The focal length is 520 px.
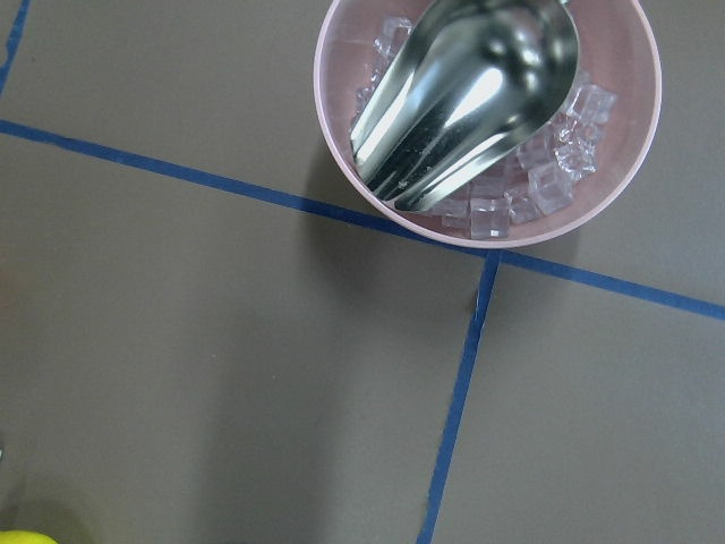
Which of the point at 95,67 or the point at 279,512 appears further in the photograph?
the point at 95,67

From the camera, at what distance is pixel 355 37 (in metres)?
0.346

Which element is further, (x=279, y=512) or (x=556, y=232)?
(x=279, y=512)

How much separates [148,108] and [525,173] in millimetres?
284

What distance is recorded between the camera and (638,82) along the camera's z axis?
1.056ft

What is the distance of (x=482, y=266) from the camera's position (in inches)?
15.27

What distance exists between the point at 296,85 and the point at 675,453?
389mm

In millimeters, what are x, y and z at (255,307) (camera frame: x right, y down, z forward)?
(-80, 28, 387)

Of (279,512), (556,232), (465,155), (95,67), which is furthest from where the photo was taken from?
(95,67)

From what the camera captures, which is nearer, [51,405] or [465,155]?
[465,155]

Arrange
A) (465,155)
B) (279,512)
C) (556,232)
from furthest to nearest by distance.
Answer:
(279,512) → (465,155) → (556,232)

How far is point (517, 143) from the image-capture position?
0.309m

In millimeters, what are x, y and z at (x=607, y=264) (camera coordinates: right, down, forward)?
(180, -4, 387)

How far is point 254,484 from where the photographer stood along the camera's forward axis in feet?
1.228

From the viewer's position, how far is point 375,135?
12.95 inches

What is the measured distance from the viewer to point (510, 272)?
1.270ft

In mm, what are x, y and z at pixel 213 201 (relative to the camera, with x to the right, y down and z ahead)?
(-113, -52, 395)

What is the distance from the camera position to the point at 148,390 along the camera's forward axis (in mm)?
382

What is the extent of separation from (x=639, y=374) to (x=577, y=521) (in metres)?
0.114

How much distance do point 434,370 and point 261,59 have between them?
271mm

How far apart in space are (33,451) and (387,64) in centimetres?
37.5

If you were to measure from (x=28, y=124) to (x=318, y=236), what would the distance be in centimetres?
24.1

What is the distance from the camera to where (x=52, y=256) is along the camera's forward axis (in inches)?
15.44
